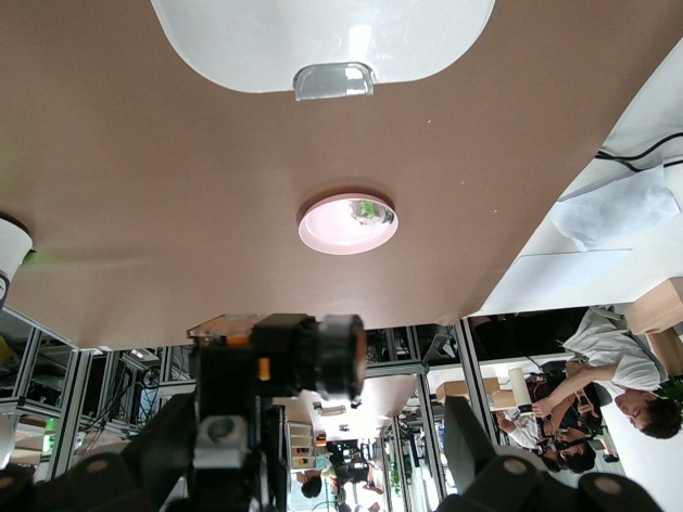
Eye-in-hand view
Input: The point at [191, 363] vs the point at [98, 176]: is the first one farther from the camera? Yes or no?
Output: no
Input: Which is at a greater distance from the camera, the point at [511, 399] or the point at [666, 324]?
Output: the point at [511, 399]
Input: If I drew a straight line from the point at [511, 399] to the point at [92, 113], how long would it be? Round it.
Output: 212 centimetres
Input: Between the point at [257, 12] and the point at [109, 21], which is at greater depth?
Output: the point at [109, 21]
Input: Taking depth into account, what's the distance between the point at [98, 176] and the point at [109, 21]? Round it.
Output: 26 centimetres
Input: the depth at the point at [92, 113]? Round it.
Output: 52 centimetres
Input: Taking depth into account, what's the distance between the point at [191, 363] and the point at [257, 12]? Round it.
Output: 24 centimetres
